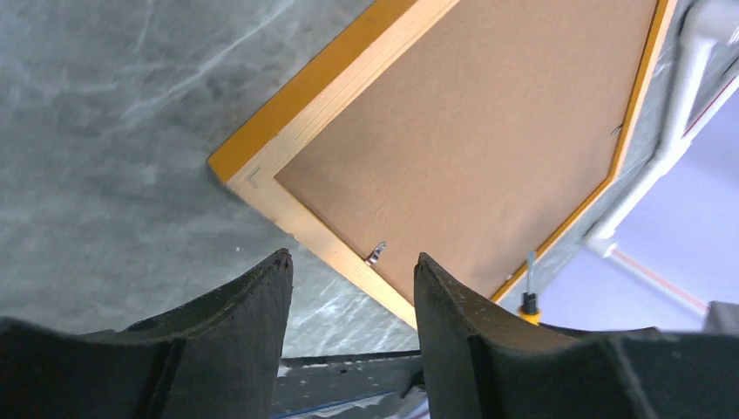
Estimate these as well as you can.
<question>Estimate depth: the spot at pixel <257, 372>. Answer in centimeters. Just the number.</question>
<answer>10.1</answer>
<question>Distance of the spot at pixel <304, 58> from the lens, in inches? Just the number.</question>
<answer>6.0</answer>
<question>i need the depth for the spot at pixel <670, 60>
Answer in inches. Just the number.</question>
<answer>16.7</answer>
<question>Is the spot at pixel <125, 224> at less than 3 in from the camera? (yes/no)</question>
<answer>No</answer>
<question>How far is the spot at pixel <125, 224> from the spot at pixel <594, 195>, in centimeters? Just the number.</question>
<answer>55.2</answer>
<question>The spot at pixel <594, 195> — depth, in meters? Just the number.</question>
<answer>0.517</answer>
